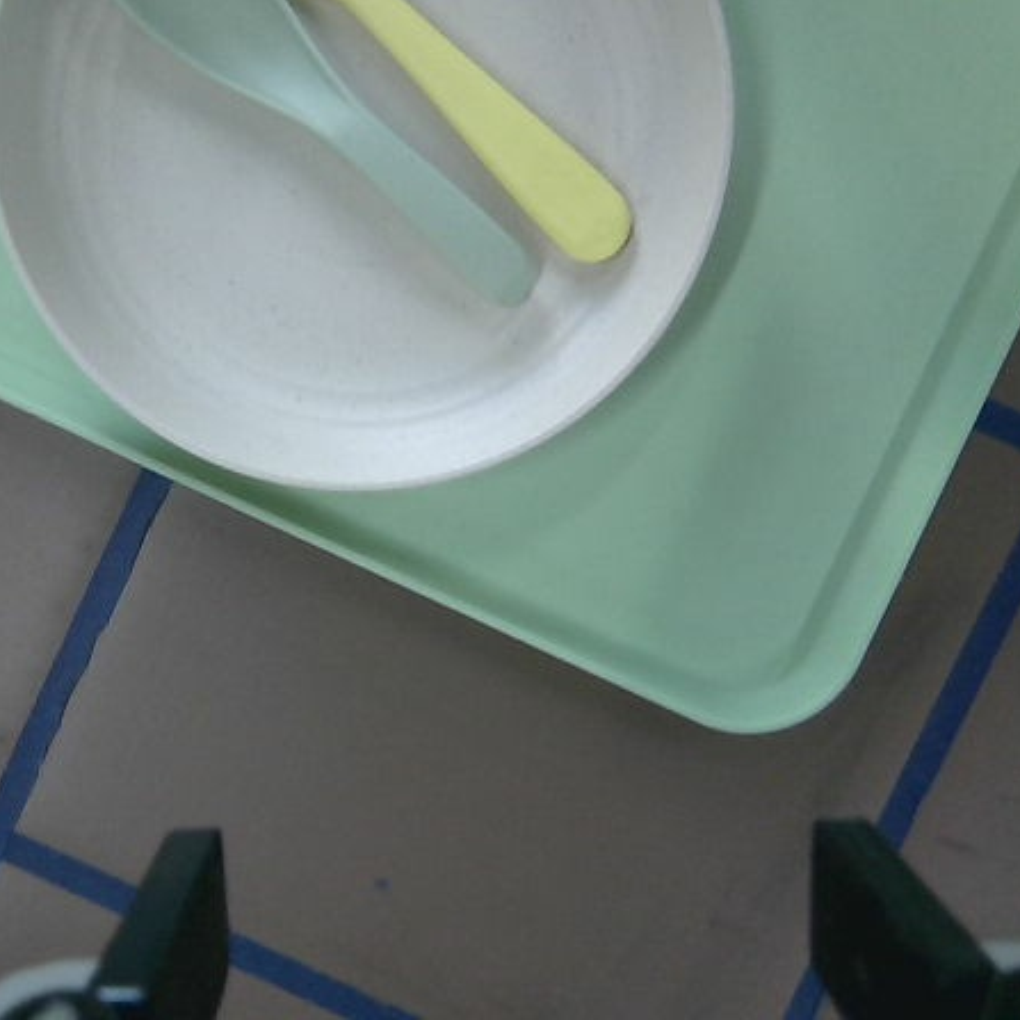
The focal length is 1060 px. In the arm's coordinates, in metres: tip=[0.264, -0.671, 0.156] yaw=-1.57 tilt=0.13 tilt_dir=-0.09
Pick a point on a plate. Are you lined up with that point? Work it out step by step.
Plate: pixel (272, 313)
Where the gripper would land: (473, 682)
Gap right in the picture: about -0.056 m
Gap up in the picture: about 0.109 m
Picture right, in the arm's axes = (cos(yaw), sin(yaw)) = (cos(-1.57), sin(-1.57)) = (0.001, -1.000)
Picture up, in the arm's axes = (-sin(yaw), cos(yaw)) = (1.000, 0.001)
Move = gap right * picture right + gap up * picture up = -0.056 * (0.001, -1.000) + 0.109 * (1.000, 0.001) = (0.109, 0.056) m
New position = tip + move = (0.264, -0.671) + (0.109, 0.056) = (0.373, -0.615) m
Distance to move = sqrt(0.109^2 + 0.056^2) = 0.123 m
Lined up (within 0.02 m)? 0.123 >= 0.02, so no
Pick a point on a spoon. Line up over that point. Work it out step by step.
Spoon: pixel (327, 117)
Where the gripper would land: (473, 682)
Gap right in the picture: about -0.039 m
Gap up in the picture: about 0.165 m
Picture right, in the arm's axes = (cos(yaw), sin(yaw)) = (cos(-1.57), sin(-1.57)) = (0.001, -1.000)
Picture up, in the arm's axes = (-sin(yaw), cos(yaw)) = (1.000, 0.001)
Move = gap right * picture right + gap up * picture up = -0.039 * (0.001, -1.000) + 0.165 * (1.000, 0.001) = (0.165, 0.039) m
New position = tip + move = (0.264, -0.671) + (0.165, 0.039) = (0.429, -0.632) m
Distance to move = sqrt(0.165^2 + 0.039^2) = 0.170 m
Lined up before the move (within 0.02 m)? 0.170 >= 0.02, so no
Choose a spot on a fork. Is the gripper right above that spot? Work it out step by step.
Fork: pixel (464, 106)
Where the gripper would land: (473, 682)
Gap right in the picture: about 0.000 m
Gap up in the picture: about 0.165 m
Picture right, in the arm's axes = (cos(yaw), sin(yaw)) = (cos(-1.57), sin(-1.57)) = (0.001, -1.000)
Picture up, in the arm's axes = (-sin(yaw), cos(yaw)) = (1.000, 0.001)
Move = gap right * picture right + gap up * picture up = 0.000 * (0.001, -1.000) + 0.165 * (1.000, 0.001) = (0.165, 0.000) m
New position = tip + move = (0.264, -0.671) + (0.165, 0.000) = (0.429, -0.671) m
Distance to move = sqrt(0.165^2 + 0.000^2) = 0.165 m
Lined up (within 0.02 m)? 0.165 >= 0.02, so no
